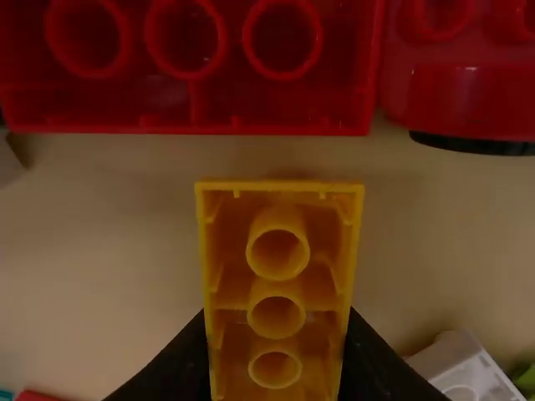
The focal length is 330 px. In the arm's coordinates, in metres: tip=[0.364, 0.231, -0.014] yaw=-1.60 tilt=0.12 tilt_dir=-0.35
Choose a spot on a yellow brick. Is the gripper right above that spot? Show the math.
Yellow brick: pixel (325, 292)
Spot straight below the gripper: (276, 321)
Gap right in the picture: about 0.010 m
Gap up in the picture: about 0.020 m
Picture right, in the arm's axes = (cos(yaw), sin(yaw)) = (cos(-1.60), sin(-1.60)) = (-0.029, -1.000)
Picture up, in the arm's axes = (-sin(yaw), cos(yaw)) = (1.000, -0.029)
Move = gap right * picture right + gap up * picture up = 0.010 * (-0.029, -1.000) + 0.020 * (1.000, -0.029) = (0.020, -0.011) m
New position = tip + move = (0.364, 0.231) + (0.020, -0.011) = (0.384, 0.220) m
Distance to move = sqrt(0.020^2 + (-0.011)^2) = 0.023 m
Lined up (within 0.02 m)? 0.023 >= 0.02, so no
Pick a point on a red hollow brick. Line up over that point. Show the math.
Red hollow brick: pixel (192, 93)
Spot straight below the gripper: (276, 321)
Gap right in the picture: about -0.015 m
Gap up in the picture: about 0.064 m
Picture right, in the arm's axes = (cos(yaw), sin(yaw)) = (cos(-1.60), sin(-1.60)) = (-0.029, -1.000)
Picture up, in the arm's axes = (-sin(yaw), cos(yaw)) = (1.000, -0.029)
Move = gap right * picture right + gap up * picture up = -0.015 * (-0.029, -1.000) + 0.064 * (1.000, -0.029) = (0.064, 0.013) m
New position = tip + move = (0.364, 0.231) + (0.064, 0.013) = (0.428, 0.244) m
Distance to move = sqrt(0.064^2 + 0.013^2) = 0.065 m
Lined up before moving (within 0.02 m)? 0.065 >= 0.02, so no
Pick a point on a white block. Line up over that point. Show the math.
White block: pixel (469, 373)
Spot straight below the gripper: (276, 321)
Gap right in the picture: about 0.058 m
Gap up in the picture: about -0.016 m
Picture right, in the arm's axes = (cos(yaw), sin(yaw)) = (cos(-1.60), sin(-1.60)) = (-0.029, -1.000)
Picture up, in the arm's axes = (-sin(yaw), cos(yaw)) = (1.000, -0.029)
Move = gap right * picture right + gap up * picture up = 0.058 * (-0.029, -1.000) + (-0.016) * (1.000, -0.029) = (-0.018, -0.058) m
New position = tip + move = (0.364, 0.231) + (-0.018, -0.058) = (0.346, 0.173) m
Distance to move = sqrt((-0.018)^2 + (-0.058)^2) = 0.061 m
Lined up before moving (within 0.02 m)? 0.061 >= 0.02, so no
